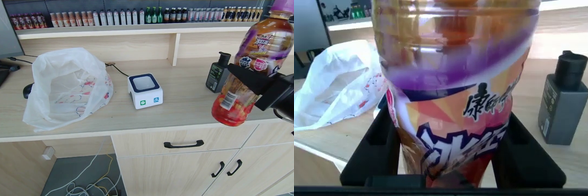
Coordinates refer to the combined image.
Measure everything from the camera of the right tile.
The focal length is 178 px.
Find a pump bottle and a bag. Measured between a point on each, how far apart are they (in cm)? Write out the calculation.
Pump bottle: at (563, 103), depth ~ 24.9 cm
Bag: at (332, 93), depth ~ 59.1 cm
Offset in the image plane ~ 51.4 cm
Depth offset = 59.1 - 24.9 = 34.2 cm
Total distance = sqrt(offset in the image plane**2 + depth offset**2) = sqrt(51.4**2 + 34.2**2) = 61.7 cm
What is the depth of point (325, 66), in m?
0.61
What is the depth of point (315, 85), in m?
0.56
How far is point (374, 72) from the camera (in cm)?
48.0
